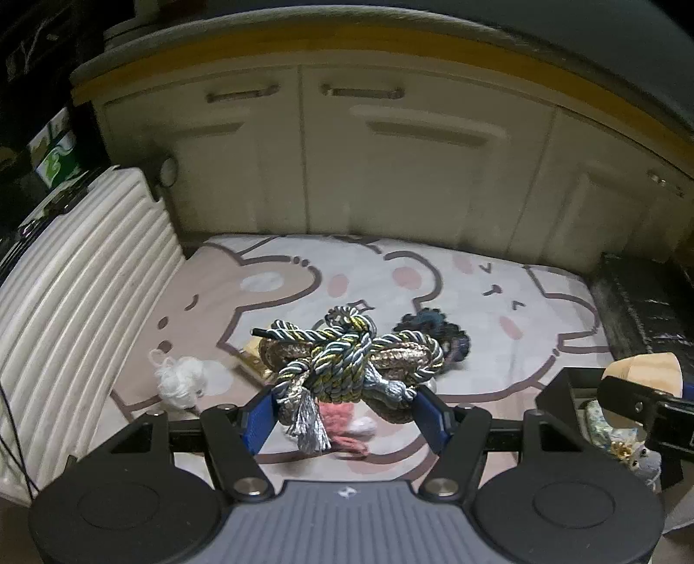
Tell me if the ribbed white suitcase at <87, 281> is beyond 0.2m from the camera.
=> Yes.
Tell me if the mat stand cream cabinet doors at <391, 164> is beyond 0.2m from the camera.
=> Yes.
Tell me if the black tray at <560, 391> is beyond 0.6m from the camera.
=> No.
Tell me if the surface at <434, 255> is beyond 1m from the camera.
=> No.
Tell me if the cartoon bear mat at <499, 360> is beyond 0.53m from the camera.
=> No.
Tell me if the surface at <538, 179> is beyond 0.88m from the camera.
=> No.
